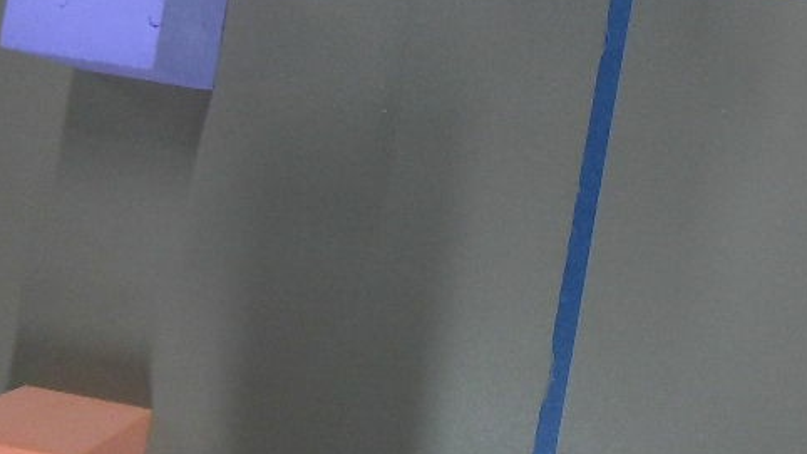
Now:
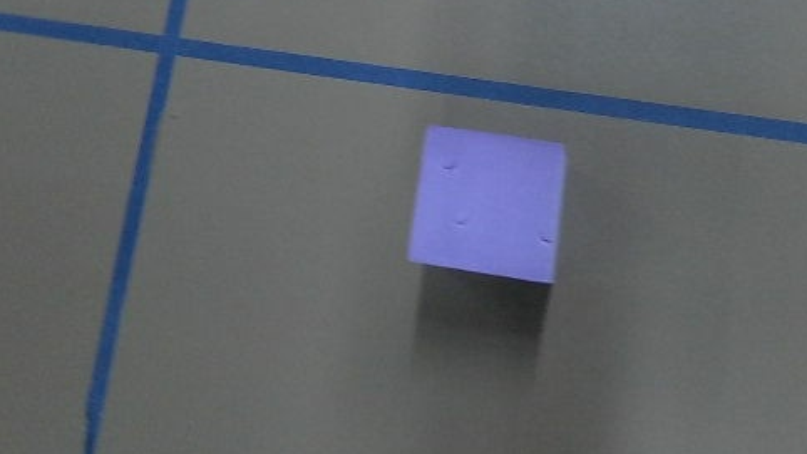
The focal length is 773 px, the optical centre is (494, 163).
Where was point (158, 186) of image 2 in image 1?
out of view
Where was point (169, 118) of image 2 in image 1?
out of view
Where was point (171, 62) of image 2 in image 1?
out of view
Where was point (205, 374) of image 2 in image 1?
out of view
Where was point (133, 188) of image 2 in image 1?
out of view
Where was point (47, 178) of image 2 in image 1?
out of view
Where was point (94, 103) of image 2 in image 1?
out of view
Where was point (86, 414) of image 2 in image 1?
out of view
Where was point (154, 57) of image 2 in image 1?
out of view
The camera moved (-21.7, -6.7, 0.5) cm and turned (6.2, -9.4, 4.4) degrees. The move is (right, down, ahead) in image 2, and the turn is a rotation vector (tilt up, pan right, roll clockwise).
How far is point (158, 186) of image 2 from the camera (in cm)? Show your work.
Same point in image 1: out of view, so can't triangulate
Estimated depth: about 43.0 cm
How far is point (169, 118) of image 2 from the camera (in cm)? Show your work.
Same point in image 1: out of view, so can't triangulate
Estimated depth: about 43.3 cm
